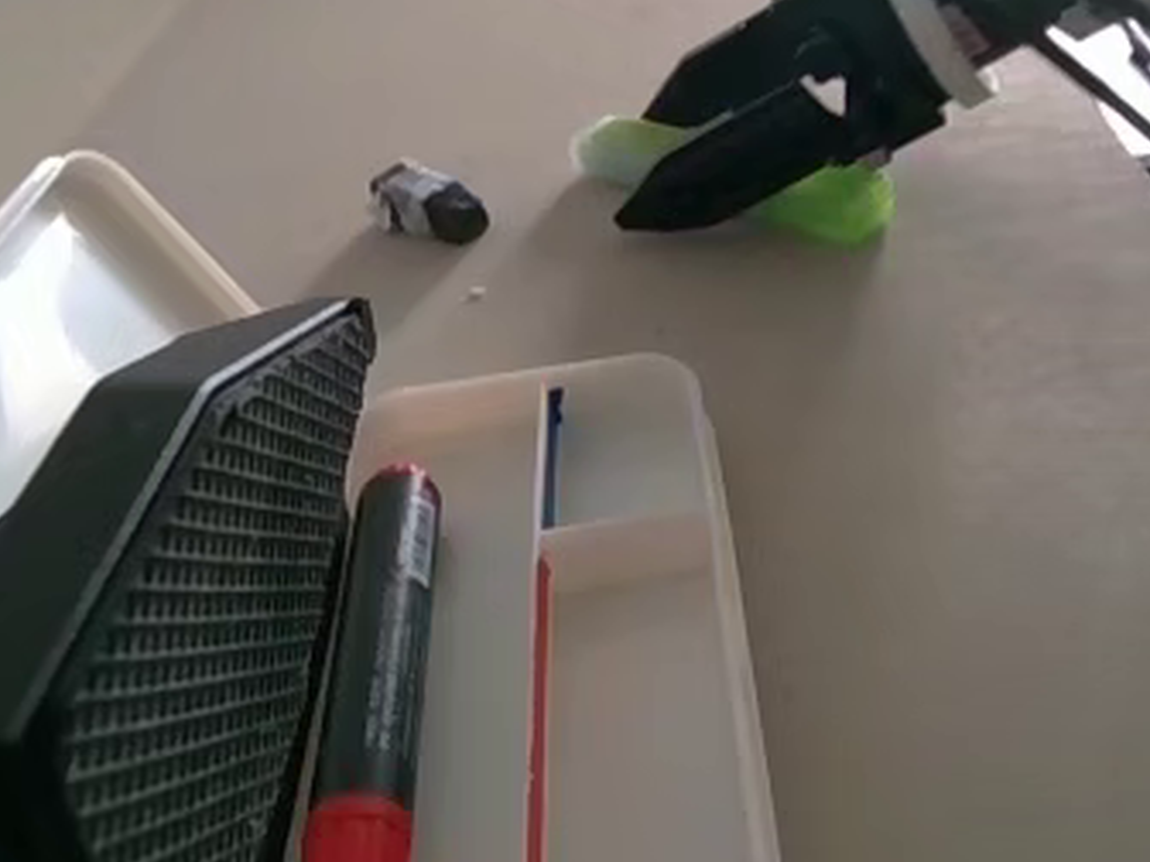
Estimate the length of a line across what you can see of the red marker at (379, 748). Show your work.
True size ~ 1.7 cm
Edges: (321, 741), (416, 753)
Size in the image = sqrt((416 - 321)**2 + (753 - 741)**2) = 96 px
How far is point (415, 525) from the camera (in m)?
0.302
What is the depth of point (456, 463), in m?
0.340
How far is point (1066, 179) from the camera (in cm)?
45.3
